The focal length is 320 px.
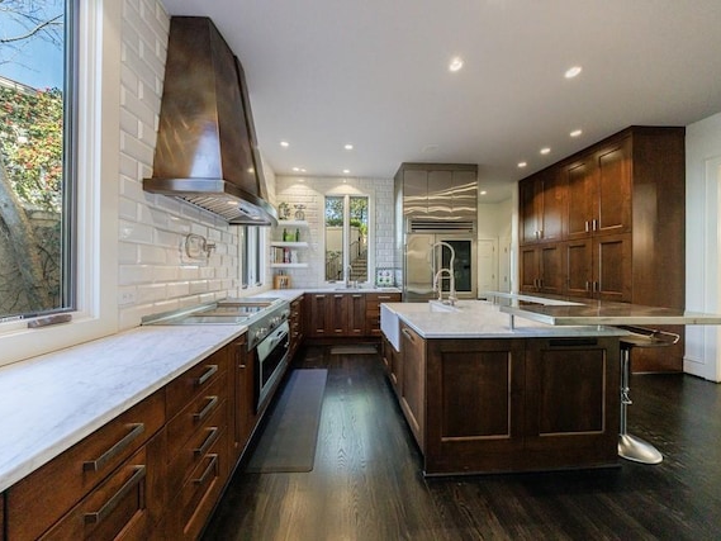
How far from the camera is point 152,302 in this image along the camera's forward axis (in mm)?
1893

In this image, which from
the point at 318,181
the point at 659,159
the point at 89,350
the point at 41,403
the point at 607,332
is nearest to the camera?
the point at 41,403

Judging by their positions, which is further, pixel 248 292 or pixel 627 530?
pixel 248 292

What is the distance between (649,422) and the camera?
2.56 m

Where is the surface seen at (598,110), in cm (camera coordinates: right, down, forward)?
(241, -161, 322)

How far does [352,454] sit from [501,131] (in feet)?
12.1

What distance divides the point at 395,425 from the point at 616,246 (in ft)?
11.2

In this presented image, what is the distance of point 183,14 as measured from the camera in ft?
6.69

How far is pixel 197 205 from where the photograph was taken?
7.70ft

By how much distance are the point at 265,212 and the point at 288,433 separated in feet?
5.67

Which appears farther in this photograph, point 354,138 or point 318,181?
point 318,181

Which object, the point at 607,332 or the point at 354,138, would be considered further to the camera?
the point at 354,138

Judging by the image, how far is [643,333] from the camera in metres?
2.25

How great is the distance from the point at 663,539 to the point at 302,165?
16.7 feet

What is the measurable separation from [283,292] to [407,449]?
306cm

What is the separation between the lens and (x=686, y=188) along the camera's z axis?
3.64 metres

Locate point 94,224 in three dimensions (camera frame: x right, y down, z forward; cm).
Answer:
(-127, -22, 149)

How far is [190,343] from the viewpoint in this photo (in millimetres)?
1426

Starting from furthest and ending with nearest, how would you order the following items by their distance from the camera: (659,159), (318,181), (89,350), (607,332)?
(318,181)
(659,159)
(607,332)
(89,350)

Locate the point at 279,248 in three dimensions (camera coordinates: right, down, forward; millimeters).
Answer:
(-1411, -371, 5462)

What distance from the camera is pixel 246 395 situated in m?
1.94

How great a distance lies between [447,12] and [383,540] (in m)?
2.92

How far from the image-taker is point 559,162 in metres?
4.77
